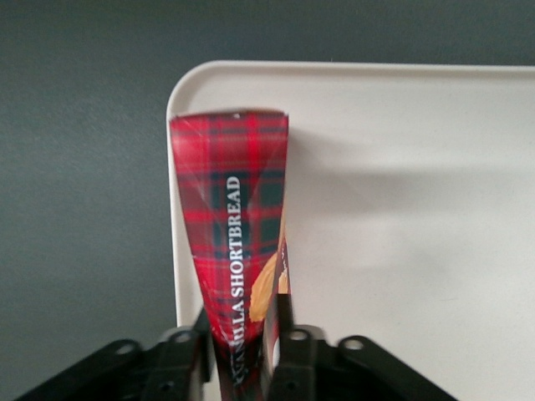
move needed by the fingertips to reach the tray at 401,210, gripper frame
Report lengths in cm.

10.3 cm to the right, 3.8 cm up, 6.5 cm forward

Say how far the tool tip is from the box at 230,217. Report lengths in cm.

~7.9 cm

